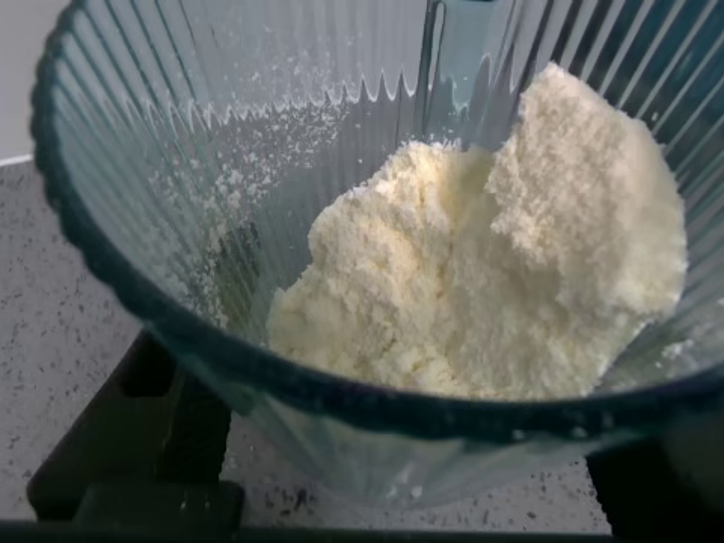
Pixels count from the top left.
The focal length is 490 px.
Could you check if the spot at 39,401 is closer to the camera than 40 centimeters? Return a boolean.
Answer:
True
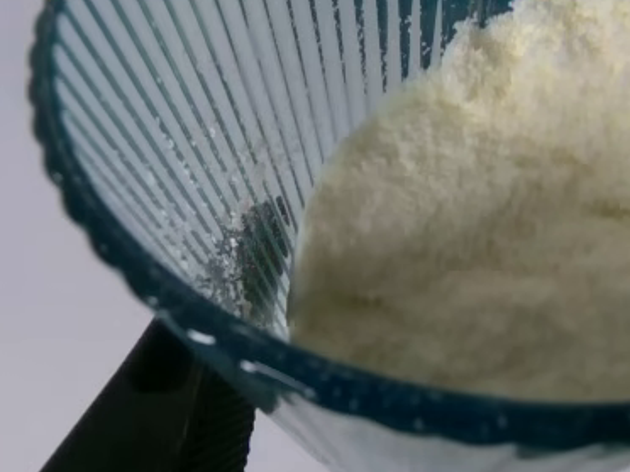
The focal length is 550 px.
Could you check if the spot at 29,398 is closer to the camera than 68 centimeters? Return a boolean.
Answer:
True
